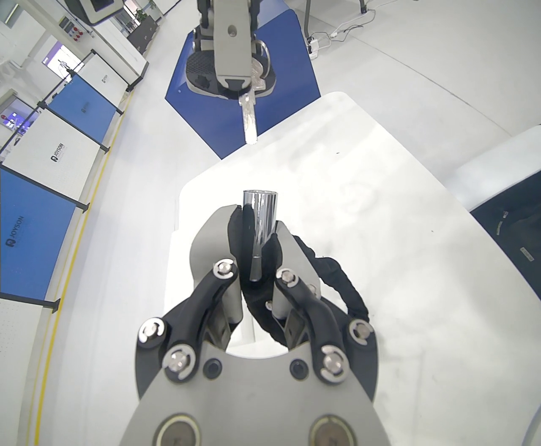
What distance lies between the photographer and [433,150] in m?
0.949

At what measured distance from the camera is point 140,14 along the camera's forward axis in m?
5.319

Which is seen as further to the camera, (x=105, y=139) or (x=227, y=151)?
(x=105, y=139)

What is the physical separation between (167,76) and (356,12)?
370.9 centimetres

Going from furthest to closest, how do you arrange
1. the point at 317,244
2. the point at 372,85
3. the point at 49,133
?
the point at 49,133
the point at 372,85
the point at 317,244

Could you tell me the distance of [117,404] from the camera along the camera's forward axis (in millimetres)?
1206

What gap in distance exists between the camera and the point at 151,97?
3.878 meters

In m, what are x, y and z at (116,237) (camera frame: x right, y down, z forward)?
(-1.525, 0.118, 2.111)

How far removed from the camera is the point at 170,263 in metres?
0.510

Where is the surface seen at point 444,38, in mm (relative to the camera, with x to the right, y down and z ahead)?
(1259, -1276, 1191)

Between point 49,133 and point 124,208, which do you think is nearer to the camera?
point 124,208

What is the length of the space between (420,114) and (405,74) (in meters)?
0.403

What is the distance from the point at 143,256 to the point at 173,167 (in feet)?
3.267

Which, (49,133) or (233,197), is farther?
(49,133)

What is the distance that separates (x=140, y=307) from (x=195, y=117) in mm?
1443

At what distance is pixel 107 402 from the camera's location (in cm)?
124.9

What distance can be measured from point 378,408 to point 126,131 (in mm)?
4821

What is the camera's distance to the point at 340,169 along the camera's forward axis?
43.9cm

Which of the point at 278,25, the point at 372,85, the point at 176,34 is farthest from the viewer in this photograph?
the point at 176,34

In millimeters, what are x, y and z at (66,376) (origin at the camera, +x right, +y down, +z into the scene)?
(-1687, 1309, 1586)

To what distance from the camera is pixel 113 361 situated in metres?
1.378

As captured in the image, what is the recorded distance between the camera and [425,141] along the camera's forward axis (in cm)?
98.5

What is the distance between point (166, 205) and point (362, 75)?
75.24 inches
